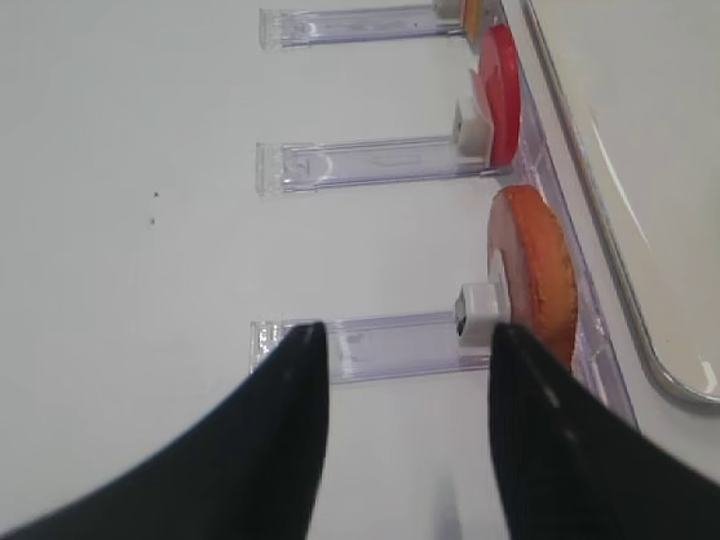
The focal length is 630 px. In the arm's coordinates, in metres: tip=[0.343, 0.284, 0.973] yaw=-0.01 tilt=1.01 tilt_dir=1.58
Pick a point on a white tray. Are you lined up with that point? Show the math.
White tray: pixel (677, 48)
Where the gripper would land if lowered vertically: (419, 534)
Offset right in the image ≈ 0.199 m
Offset up in the image ≈ 0.320 m
Image right, in the arm's axes = (cos(yaw), sin(yaw)) = (cos(-0.01), sin(-0.01)) = (1.000, -0.010)
Image up, in the arm's axes = (-sin(yaw), cos(yaw)) = (0.010, 1.000)
Move = offset right × image right + offset up × image up = 0.199 × (1.000, -0.010) + 0.320 × (0.010, 1.000) = (0.202, 0.318) m
Target = tip + move = (0.343, 0.284) + (0.202, 0.318) = (0.545, 0.602) m
Length of the move = √(0.202² + 0.318²) = 0.377 m
Lined up (within 0.02 m)? 0.377 ≥ 0.02, so no
